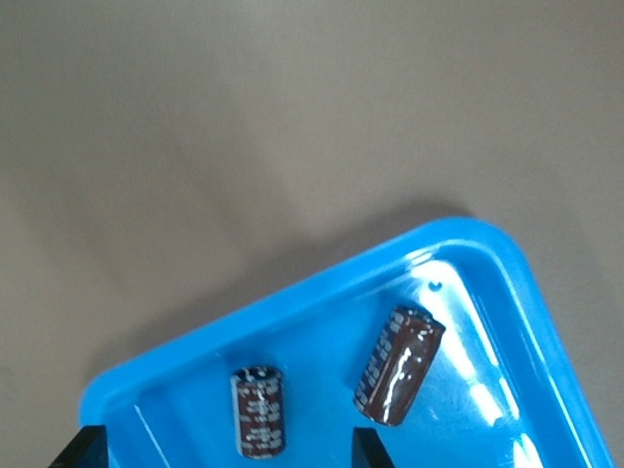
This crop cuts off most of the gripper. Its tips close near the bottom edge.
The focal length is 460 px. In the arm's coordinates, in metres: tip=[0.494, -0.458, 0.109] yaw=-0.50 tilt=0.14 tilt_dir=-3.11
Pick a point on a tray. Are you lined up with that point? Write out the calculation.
Tray: pixel (498, 430)
Where the gripper would land: (264, 354)
Error right in the picture ≈ 0.137 m
Error up in the picture ≈ -0.044 m
Picture right, in the arm's axes = (cos(yaw), sin(yaw)) = (cos(-0.50), sin(-0.50)) = (0.878, -0.479)
Picture up, in the arm's axes = (-sin(yaw), cos(yaw)) = (0.479, 0.878)
Move = error right × picture right + error up × picture up = 0.137 × (0.878, -0.479) + (-0.044) × (0.479, 0.878) = (0.099, -0.104) m
Target = tip + move = (0.494, -0.458) + (0.099, -0.104) = (0.593, -0.562) m
Length of the move = √(0.099² + (-0.104)²) = 0.144 m
Lined up (within 0.02 m)? 0.144 ≥ 0.02, so no
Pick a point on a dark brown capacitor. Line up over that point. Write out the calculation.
Dark brown capacitor: pixel (411, 336)
Where the gripper would land: (264, 354)
Error right in the picture ≈ 0.080 m
Error up in the picture ≈ 0.020 m
Picture right, in the arm's axes = (cos(yaw), sin(yaw)) = (cos(-0.50), sin(-0.50)) = (0.878, -0.479)
Picture up, in the arm's axes = (-sin(yaw), cos(yaw)) = (0.479, 0.878)
Move = error right × picture right + error up × picture up = 0.080 × (0.878, -0.479) + 0.020 × (0.479, 0.878) = (0.080, -0.021) m
Target = tip + move = (0.494, -0.458) + (0.080, -0.021) = (0.574, -0.479) m
Length of the move = √(0.080² + (-0.021)²) = 0.083 m
Lined up already (within 0.02 m)? 0.083 ≥ 0.02, so no
